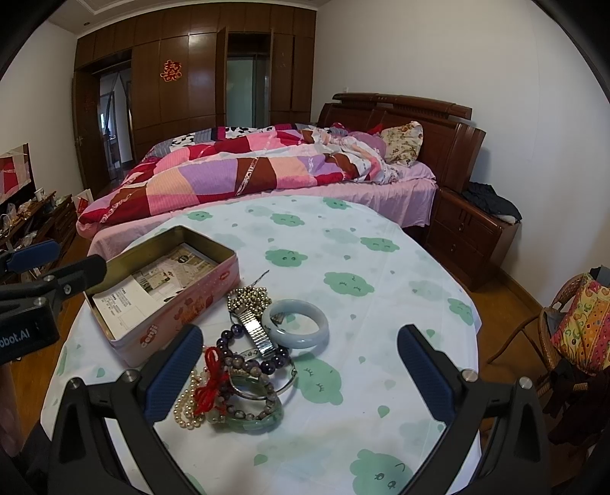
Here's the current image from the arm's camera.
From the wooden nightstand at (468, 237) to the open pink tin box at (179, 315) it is 1447 millimeters.
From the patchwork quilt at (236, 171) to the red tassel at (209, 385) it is 910 millimeters.
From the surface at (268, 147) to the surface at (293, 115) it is 2404 millimeters.
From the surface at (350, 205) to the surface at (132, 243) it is 479 millimeters.
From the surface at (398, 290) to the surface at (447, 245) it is 1266 millimeters.
